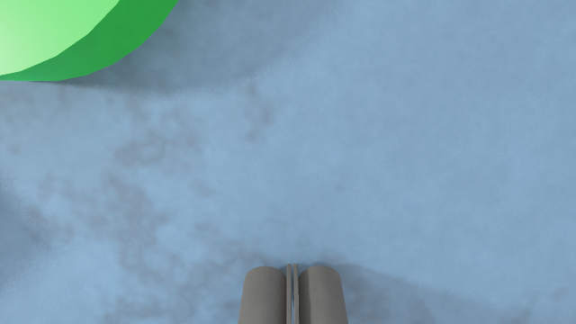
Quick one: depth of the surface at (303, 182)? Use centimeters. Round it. 11
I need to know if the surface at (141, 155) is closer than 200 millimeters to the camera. yes
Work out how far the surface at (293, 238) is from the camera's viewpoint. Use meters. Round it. 0.11
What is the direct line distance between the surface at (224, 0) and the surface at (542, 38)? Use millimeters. 87
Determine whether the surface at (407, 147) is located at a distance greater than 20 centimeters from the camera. no
